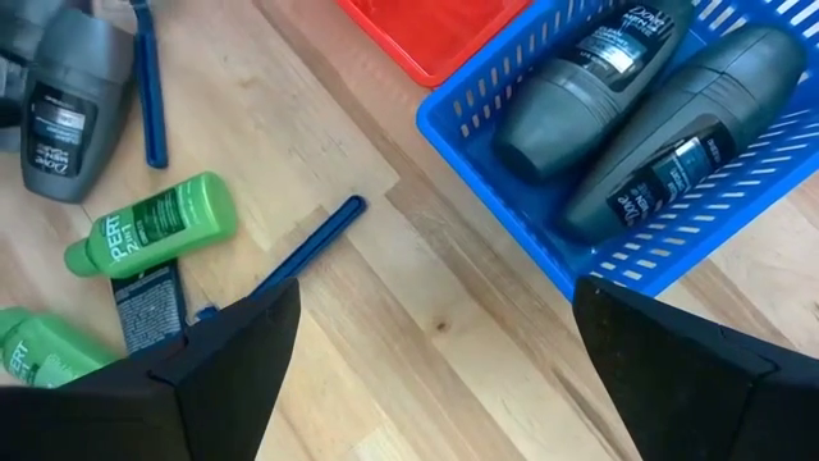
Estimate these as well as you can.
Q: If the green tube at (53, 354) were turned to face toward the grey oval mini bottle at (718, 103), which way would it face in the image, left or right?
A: Right
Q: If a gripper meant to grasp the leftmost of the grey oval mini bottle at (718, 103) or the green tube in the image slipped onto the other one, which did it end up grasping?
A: The grey oval mini bottle
